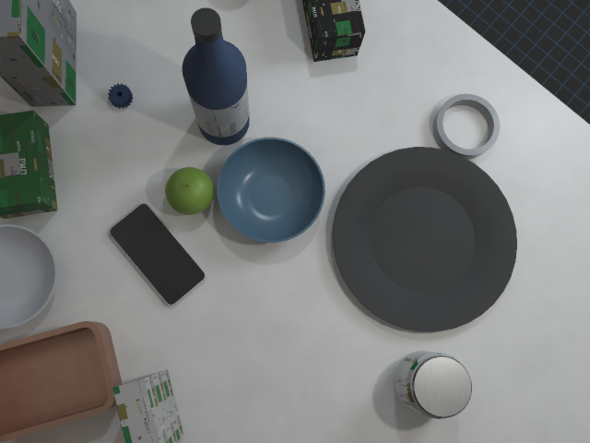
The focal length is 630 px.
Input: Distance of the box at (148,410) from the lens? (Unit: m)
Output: The depth is 0.690 m.
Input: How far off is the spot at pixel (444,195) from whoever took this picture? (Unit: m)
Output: Estimated at 0.922 m.
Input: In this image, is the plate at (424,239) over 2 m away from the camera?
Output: No.
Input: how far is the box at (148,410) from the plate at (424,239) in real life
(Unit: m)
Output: Roughly 0.448 m.
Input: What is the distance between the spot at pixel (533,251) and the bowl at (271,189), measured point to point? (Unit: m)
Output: 0.392 m or so.
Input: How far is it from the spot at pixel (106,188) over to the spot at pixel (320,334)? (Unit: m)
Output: I'd say 0.368 m.
